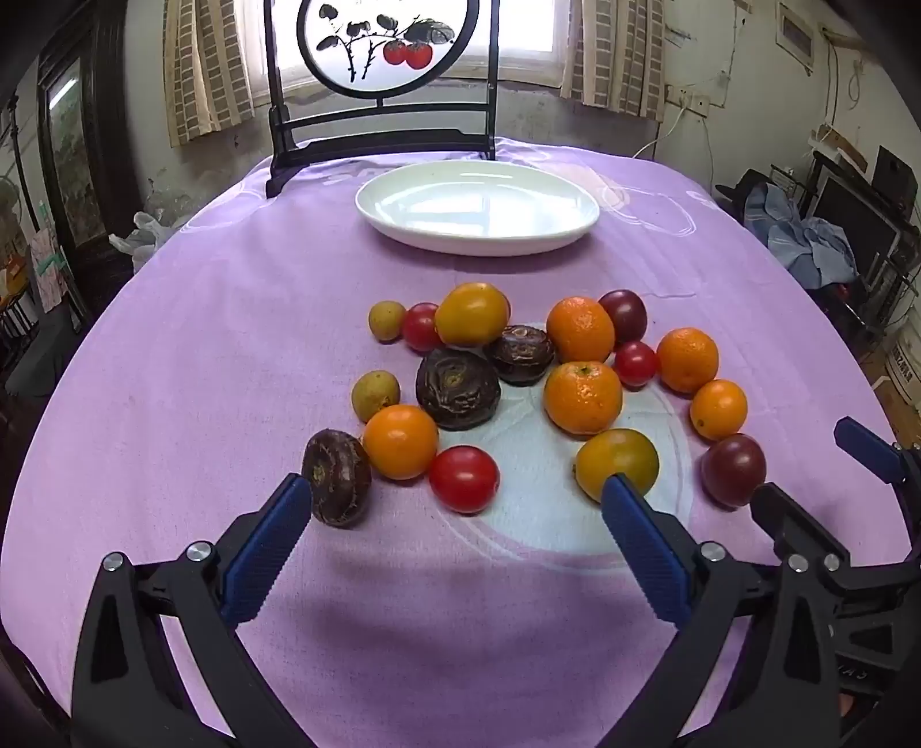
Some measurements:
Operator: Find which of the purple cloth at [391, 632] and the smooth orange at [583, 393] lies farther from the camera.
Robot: The smooth orange.
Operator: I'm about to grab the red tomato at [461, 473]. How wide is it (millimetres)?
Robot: 30 millimeters.
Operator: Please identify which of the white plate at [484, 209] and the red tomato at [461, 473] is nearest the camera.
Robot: The red tomato.
